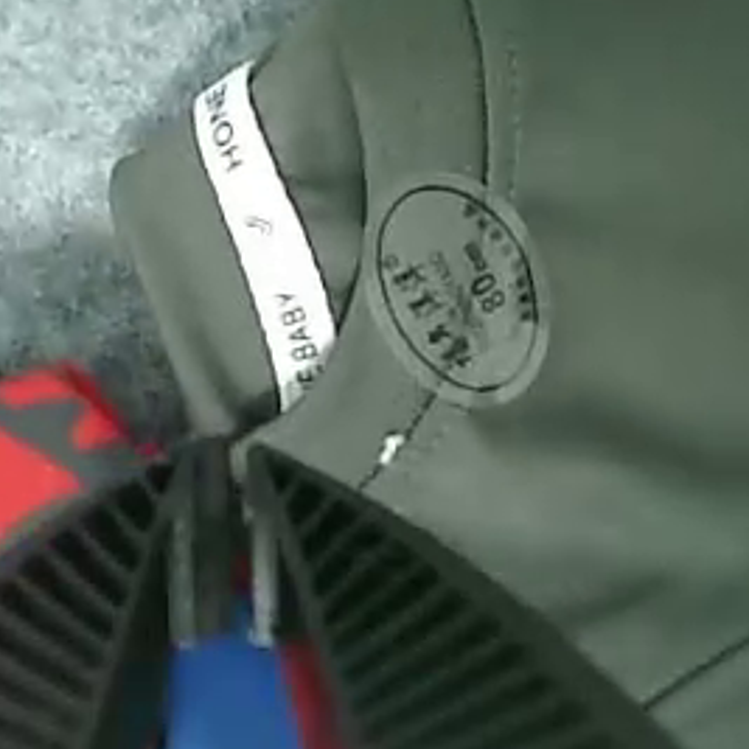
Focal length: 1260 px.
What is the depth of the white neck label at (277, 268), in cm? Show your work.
Real span ≈ 4.6 cm
Endpoints: (217, 83), (313, 377)
Span in the image = sqrt((313 - 217)^2 + (377 - 83)^2) = 309 px
Depth = focal length * real span / span in the image = 1260 * 4.6 / 309 = 18.8 cm
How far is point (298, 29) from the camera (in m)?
0.18
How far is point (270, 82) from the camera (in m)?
0.18
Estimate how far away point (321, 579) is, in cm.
11.2
